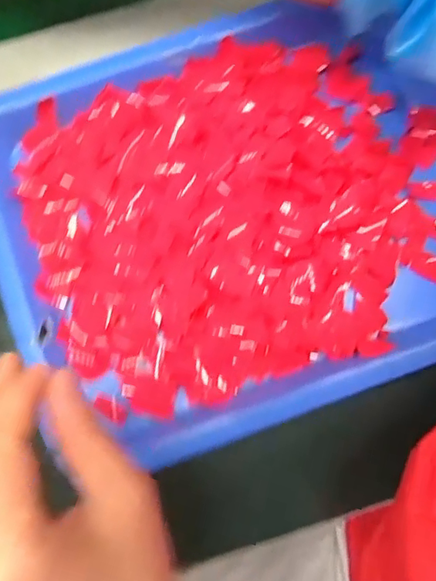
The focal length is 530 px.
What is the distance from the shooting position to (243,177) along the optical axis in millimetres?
340

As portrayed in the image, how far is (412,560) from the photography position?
253mm

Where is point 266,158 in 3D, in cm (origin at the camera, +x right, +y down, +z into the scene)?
(3.2, -8.7, 34.1)

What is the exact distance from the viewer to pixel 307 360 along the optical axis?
0.34 m

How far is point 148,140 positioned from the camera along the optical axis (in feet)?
1.16

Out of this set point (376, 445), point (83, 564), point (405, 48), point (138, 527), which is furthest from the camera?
point (376, 445)

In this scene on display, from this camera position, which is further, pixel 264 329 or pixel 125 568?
pixel 264 329

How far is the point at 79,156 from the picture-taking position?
356 mm

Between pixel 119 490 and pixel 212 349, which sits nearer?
pixel 119 490

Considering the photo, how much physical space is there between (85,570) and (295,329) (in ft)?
0.67

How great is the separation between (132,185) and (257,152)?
87mm

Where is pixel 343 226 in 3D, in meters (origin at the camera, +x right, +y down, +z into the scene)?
(0.082, -0.043, 0.346)

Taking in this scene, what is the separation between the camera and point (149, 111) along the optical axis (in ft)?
1.17

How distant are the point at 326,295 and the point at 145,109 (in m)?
0.18

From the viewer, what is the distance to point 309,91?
1.181 feet

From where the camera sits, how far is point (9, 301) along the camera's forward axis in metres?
0.33

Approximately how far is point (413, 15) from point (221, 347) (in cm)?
22.5

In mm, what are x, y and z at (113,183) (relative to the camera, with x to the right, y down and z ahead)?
(-72, -75, 358)

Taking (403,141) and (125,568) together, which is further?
(403,141)

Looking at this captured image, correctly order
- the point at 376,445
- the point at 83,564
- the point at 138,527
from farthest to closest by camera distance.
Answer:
the point at 376,445
the point at 138,527
the point at 83,564

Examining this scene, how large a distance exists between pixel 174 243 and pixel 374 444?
0.590 feet

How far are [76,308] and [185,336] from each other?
0.07 meters

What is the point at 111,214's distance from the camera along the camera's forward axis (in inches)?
13.92
